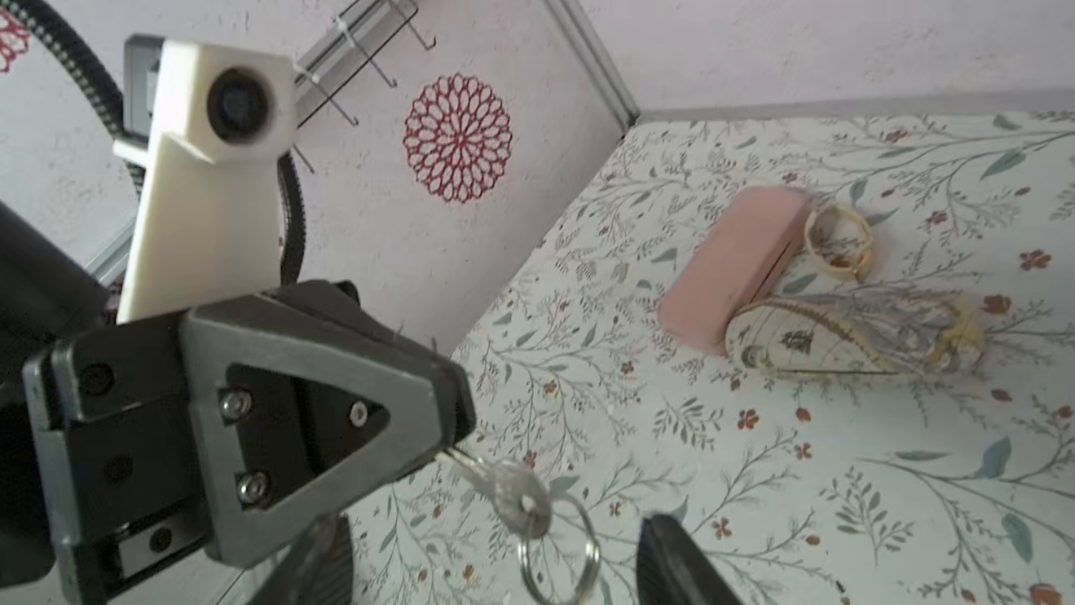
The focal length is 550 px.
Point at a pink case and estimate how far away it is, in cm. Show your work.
Pixel: (753, 240)
Opposite edges: (682, 341), (790, 190)
Apparent size = √((790 − 682)² + (341 − 190)²) = 186 px
Real size ≈ 16.8 cm
Distance = focal length × real size / apparent size = 550 × 16.8 / 186 = 49.7 cm
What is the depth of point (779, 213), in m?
0.498
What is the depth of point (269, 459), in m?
0.149
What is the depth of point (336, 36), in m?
0.658
